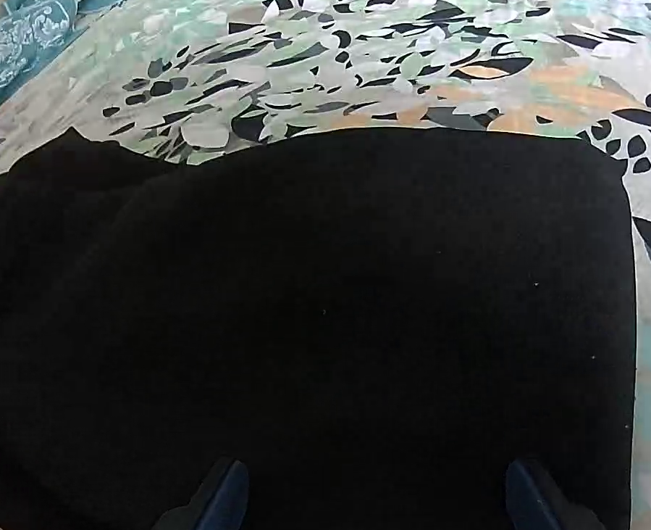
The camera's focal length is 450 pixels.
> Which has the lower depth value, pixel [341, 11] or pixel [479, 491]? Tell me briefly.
Pretty sure it's pixel [479, 491].
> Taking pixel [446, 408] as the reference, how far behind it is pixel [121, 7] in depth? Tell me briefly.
Around 0.553 m deeper.
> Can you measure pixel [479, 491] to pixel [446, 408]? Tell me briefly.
My estimate is 0.024 m.
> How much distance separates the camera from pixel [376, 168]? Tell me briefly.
Approximately 0.147 m.
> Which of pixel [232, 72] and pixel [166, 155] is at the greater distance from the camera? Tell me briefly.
Pixel [232, 72], by depth.
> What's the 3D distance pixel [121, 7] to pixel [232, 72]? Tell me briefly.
Approximately 0.552 m.
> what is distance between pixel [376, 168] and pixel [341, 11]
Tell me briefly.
The distance is about 0.304 m.
